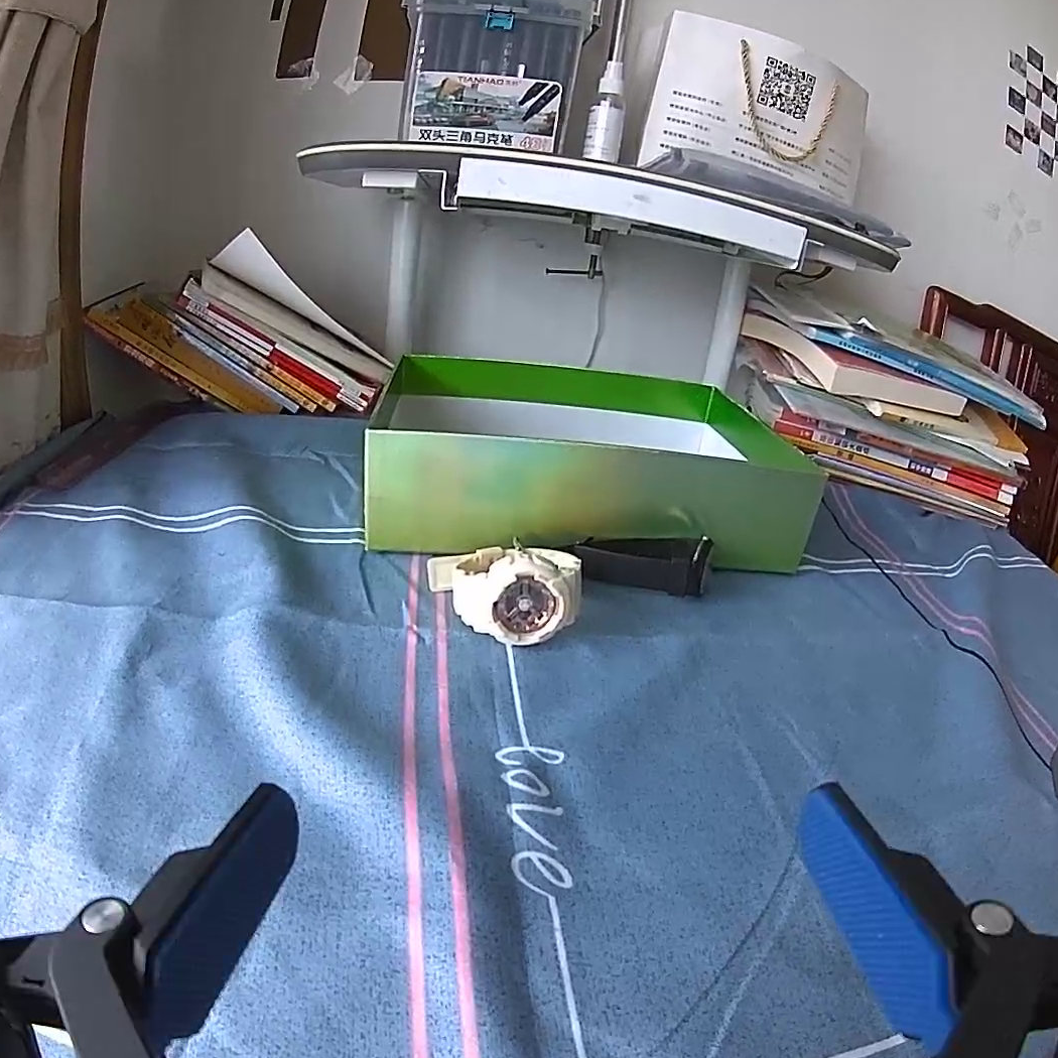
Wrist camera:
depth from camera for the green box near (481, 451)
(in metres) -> 0.314
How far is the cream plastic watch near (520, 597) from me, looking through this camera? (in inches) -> 11.0
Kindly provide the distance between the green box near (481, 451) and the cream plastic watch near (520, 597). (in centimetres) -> 8.6
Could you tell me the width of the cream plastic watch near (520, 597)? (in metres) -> 0.058
